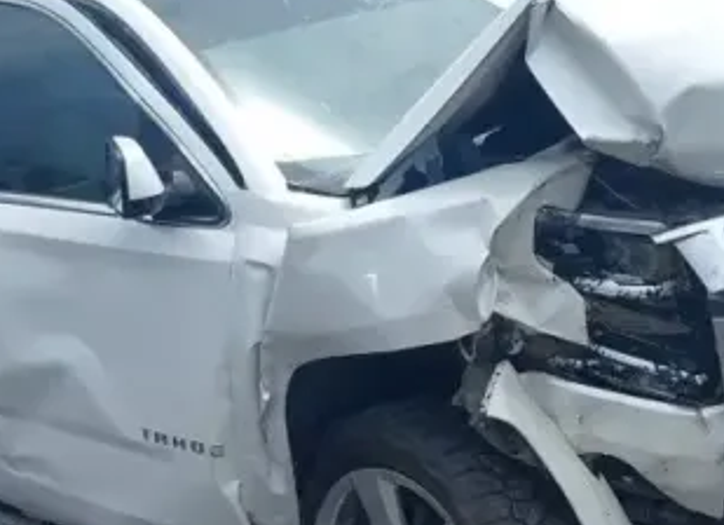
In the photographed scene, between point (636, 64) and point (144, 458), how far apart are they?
151 centimetres

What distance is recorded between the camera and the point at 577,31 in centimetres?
342

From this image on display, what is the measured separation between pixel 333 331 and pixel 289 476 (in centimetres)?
47

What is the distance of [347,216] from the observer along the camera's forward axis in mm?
3442

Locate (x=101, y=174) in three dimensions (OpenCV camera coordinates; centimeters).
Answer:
(-65, -22, 403)

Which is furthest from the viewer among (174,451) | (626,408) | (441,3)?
(441,3)

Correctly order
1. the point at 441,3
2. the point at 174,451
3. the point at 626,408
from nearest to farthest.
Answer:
the point at 626,408 → the point at 174,451 → the point at 441,3

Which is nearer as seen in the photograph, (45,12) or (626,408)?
(626,408)

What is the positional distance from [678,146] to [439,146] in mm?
560

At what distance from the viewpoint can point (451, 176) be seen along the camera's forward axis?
361cm

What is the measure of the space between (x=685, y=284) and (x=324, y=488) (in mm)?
1006

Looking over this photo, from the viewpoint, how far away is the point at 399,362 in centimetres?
370

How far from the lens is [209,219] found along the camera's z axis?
3.74m

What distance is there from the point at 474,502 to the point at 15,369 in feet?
4.55

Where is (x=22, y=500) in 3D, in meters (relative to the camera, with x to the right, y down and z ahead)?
(-0.92, 0.64, 4.37)

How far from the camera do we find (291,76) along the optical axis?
4.06 metres

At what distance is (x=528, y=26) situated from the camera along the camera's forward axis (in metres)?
3.47

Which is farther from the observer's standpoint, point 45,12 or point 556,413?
point 45,12

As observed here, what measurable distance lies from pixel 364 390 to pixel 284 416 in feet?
0.65

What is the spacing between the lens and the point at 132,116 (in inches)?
157

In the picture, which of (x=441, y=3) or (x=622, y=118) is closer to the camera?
(x=622, y=118)

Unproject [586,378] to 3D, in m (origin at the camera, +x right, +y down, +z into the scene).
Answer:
(0.46, 0.24, 3.36)

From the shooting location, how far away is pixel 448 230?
333 centimetres
